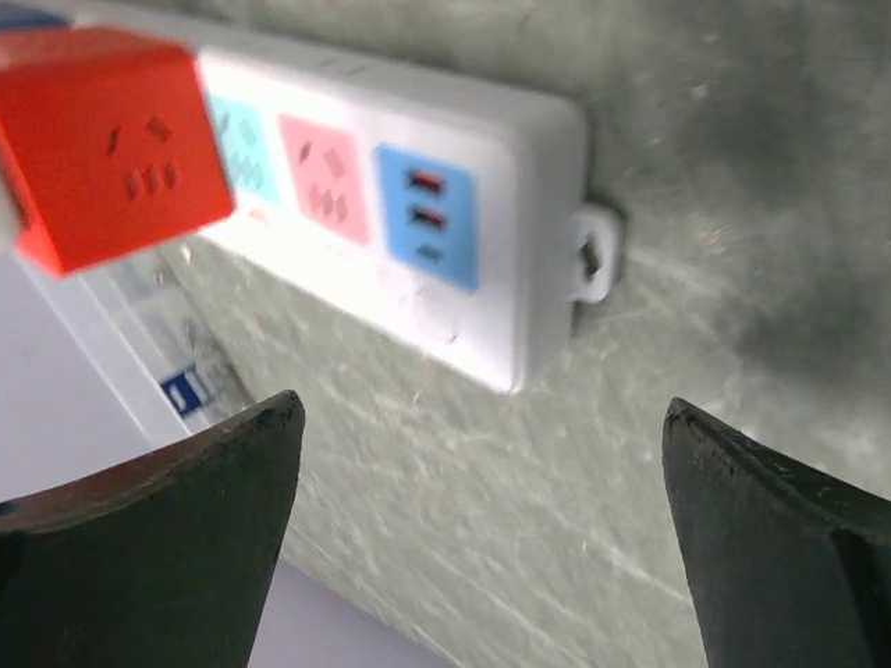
Q1. If the red adapter were knocked straight sideways toward the farther of the photo's left and right edges, which edge would it head for, left or right?
A1. Right.

Q2. To bring the red adapter and the gripper together by moving only the gripper, which way should it go in the camera view: left or right?
A2. Left.

